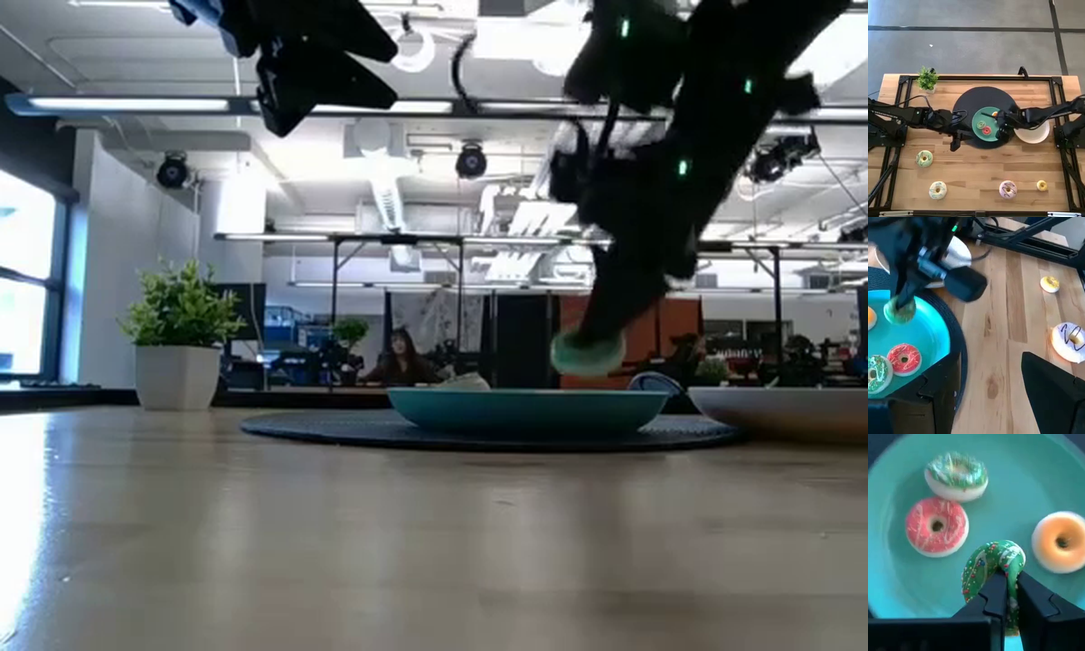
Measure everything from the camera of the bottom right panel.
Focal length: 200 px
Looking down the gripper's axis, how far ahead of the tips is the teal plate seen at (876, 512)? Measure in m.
around 0.054 metres
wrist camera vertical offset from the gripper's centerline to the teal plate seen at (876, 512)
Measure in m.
up: 0.025 metres
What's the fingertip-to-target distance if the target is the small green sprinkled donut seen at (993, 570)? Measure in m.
around 0.016 metres
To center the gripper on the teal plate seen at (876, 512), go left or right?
left
